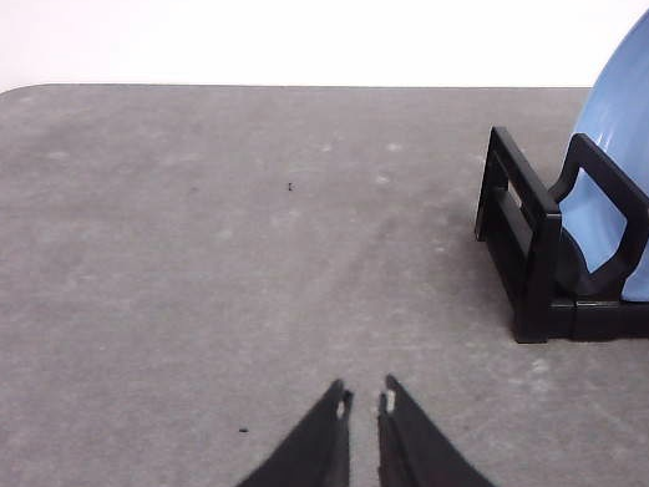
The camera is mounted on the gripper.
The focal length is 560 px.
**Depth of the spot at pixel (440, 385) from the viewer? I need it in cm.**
27.6 cm.

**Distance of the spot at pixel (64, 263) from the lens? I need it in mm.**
379 mm.

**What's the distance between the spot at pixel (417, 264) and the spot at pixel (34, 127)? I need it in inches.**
17.1 in.

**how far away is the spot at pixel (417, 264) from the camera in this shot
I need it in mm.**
370 mm.

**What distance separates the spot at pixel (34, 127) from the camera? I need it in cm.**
59.4 cm.

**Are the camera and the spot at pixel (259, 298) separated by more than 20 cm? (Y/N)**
Y.

